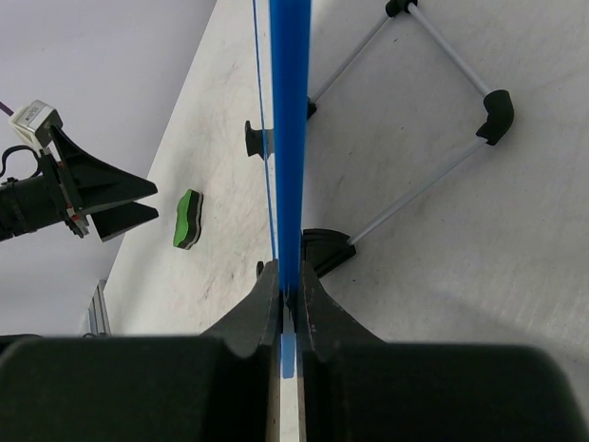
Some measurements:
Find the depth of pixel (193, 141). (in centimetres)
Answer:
around 57.3 centimetres
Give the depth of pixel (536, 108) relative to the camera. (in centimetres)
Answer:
around 16.7 centimetres
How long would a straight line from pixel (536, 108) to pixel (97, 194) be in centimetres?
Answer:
around 38.8 centimetres
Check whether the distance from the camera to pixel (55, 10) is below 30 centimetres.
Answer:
no
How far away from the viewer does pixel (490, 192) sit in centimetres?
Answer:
around 17.1 centimetres
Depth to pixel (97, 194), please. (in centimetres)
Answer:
around 38.9 centimetres
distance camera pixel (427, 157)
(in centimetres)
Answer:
around 20.6 centimetres
